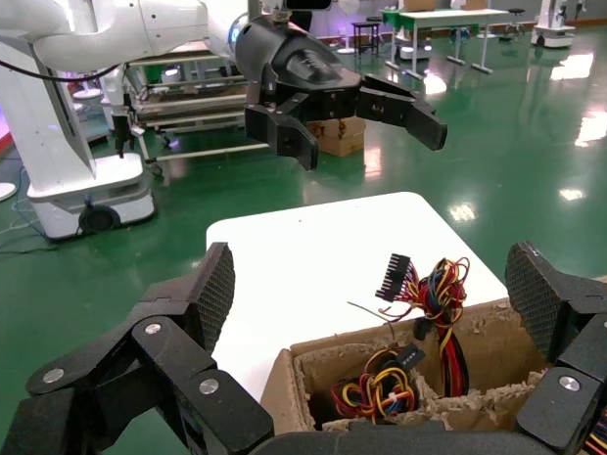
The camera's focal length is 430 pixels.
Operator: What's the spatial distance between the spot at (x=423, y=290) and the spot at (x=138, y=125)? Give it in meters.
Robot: 2.79 meters.
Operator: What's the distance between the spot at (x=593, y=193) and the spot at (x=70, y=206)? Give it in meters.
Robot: 2.81 meters.
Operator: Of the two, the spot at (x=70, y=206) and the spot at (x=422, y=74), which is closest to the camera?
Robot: The spot at (x=70, y=206).
